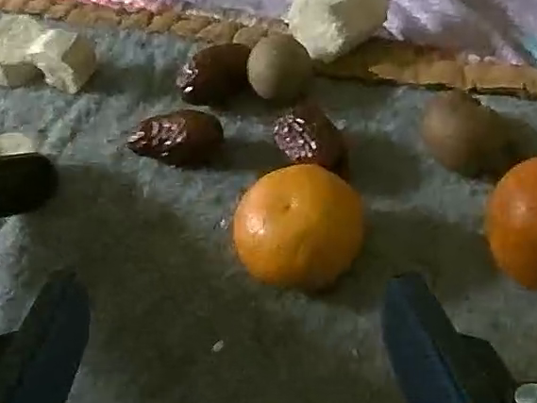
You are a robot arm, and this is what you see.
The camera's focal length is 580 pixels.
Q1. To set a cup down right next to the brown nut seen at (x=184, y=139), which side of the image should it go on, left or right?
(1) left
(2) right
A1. 1

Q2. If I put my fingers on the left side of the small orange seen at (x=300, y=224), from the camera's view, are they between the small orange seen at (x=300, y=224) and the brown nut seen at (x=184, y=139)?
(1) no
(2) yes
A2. 2

